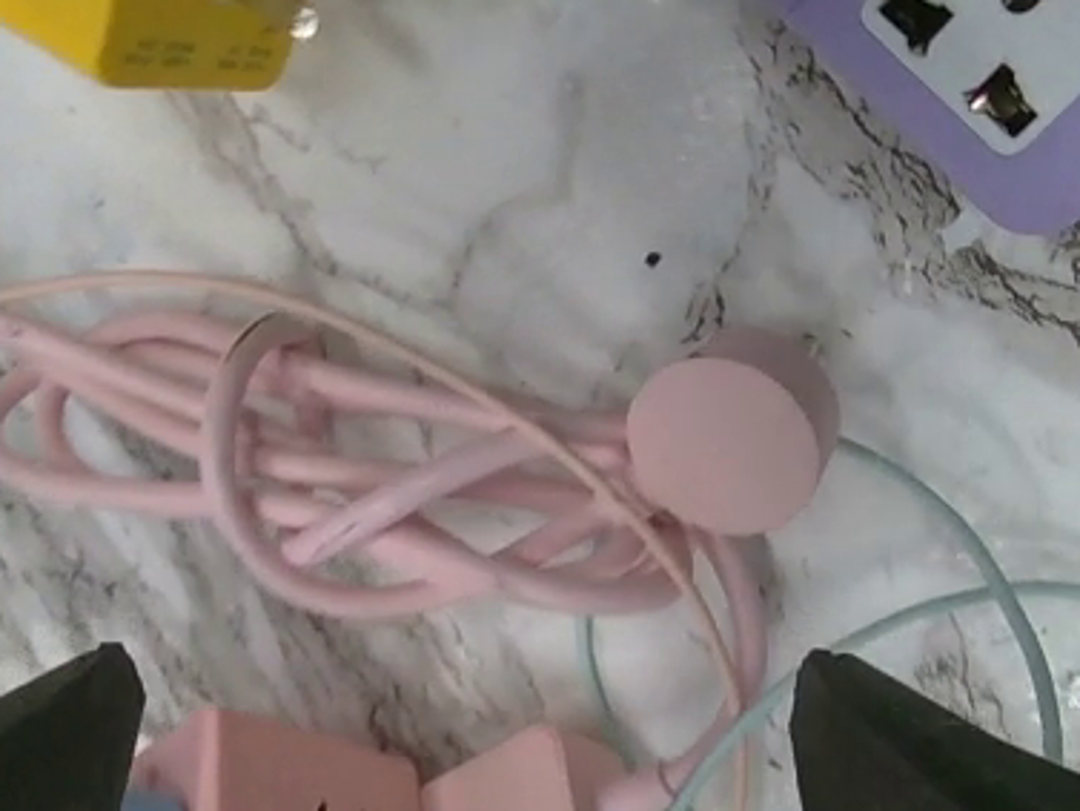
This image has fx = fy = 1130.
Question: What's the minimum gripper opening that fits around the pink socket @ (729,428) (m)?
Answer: 0.039

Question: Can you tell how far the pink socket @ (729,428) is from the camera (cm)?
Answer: 19.7

